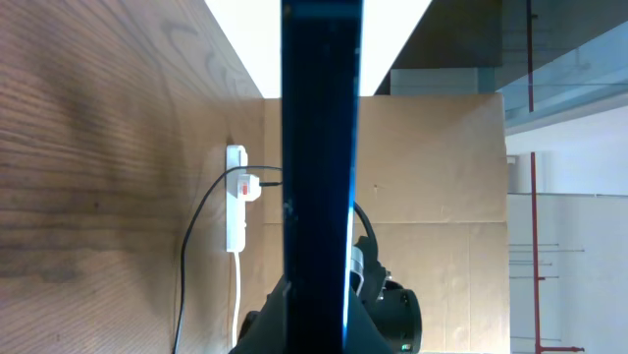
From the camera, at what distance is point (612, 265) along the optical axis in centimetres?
286.3

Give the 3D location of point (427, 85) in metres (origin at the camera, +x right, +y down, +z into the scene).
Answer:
(0.863, -0.711, 2.467)

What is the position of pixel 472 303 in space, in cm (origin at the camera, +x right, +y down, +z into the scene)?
(48.8, 39.4, 98.9)

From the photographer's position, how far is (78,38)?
0.232 m

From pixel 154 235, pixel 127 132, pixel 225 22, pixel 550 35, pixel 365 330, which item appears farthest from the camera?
pixel 550 35

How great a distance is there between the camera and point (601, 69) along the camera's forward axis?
255.5 cm

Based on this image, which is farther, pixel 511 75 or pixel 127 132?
pixel 511 75

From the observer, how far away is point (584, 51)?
2738 mm

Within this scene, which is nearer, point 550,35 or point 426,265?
point 426,265

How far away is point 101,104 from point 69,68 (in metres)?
0.038

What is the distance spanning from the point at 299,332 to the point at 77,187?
0.243 meters

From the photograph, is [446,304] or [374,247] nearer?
[374,247]

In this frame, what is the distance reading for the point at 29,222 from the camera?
193 mm

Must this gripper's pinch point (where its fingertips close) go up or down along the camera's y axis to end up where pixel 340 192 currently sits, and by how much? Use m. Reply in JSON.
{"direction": "up", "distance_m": 0.031}

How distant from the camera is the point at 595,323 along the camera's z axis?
113.27 inches

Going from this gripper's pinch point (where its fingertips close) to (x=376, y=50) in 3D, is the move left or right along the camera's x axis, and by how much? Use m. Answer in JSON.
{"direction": "right", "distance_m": 0.135}

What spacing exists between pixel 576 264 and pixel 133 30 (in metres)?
3.779

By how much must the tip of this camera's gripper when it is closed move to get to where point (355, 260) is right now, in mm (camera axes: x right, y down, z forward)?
(24, 15, 93)

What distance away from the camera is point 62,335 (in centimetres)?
21.7

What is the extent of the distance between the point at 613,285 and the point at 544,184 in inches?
43.97

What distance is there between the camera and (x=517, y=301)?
2944 mm

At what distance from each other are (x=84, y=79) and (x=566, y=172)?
3.548 m

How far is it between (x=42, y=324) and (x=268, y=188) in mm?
840

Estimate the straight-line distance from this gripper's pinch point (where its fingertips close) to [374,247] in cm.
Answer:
13.5

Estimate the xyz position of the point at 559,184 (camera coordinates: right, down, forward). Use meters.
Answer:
(2.191, 0.067, 2.838)

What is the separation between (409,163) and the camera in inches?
39.35

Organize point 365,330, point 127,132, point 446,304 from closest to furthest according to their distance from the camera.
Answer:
point 365,330
point 127,132
point 446,304
